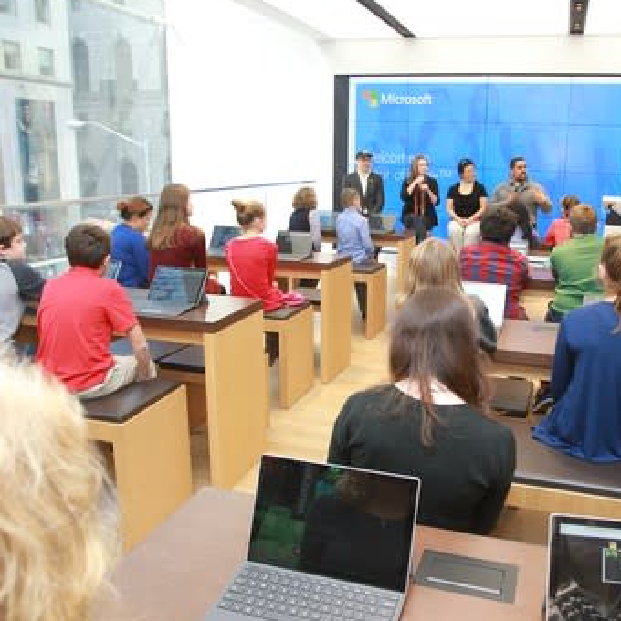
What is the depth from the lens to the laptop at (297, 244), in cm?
465.6
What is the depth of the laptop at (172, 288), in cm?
291.8
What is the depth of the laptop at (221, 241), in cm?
501.2
